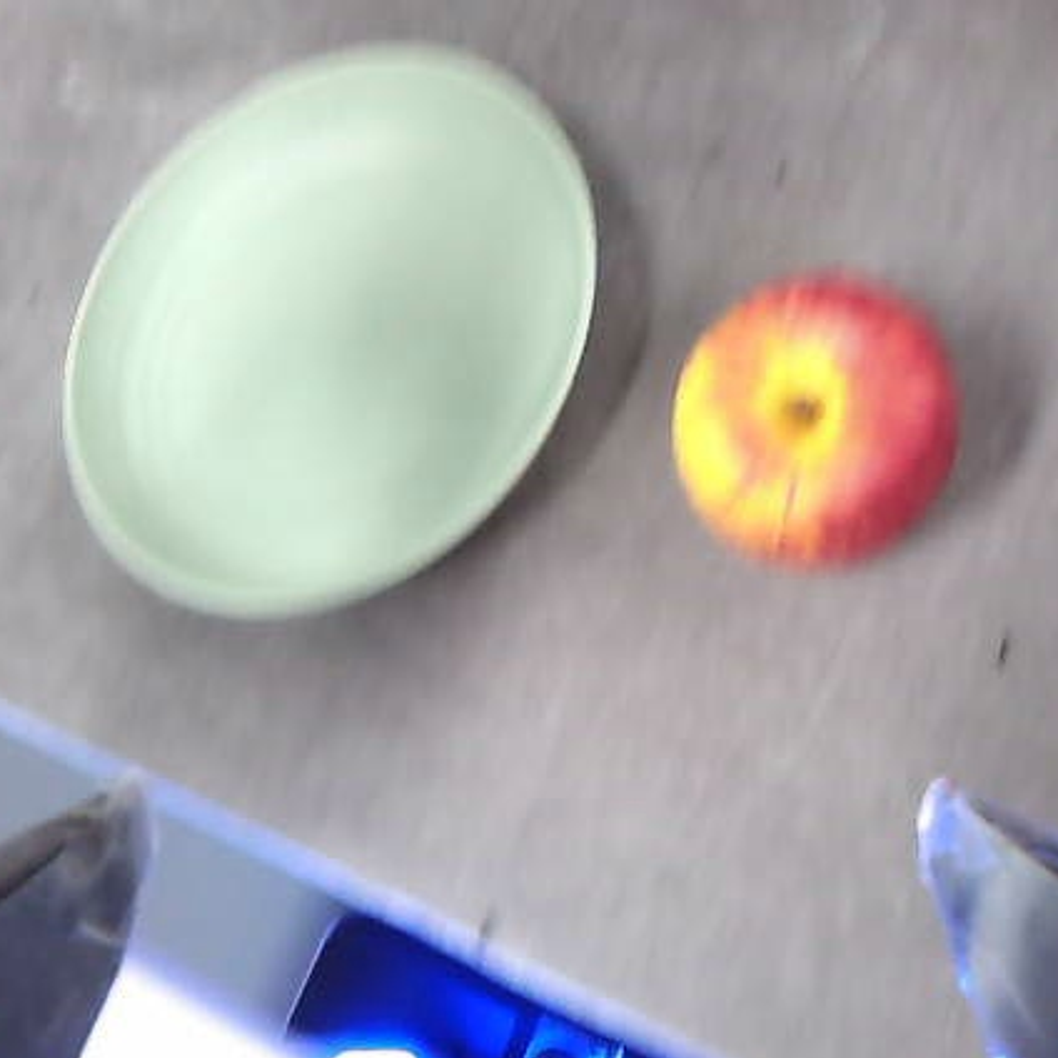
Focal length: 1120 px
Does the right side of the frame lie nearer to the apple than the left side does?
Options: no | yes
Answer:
yes
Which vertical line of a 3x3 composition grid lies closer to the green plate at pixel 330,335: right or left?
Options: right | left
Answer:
left
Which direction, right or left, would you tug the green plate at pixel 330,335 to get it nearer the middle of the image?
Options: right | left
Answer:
right
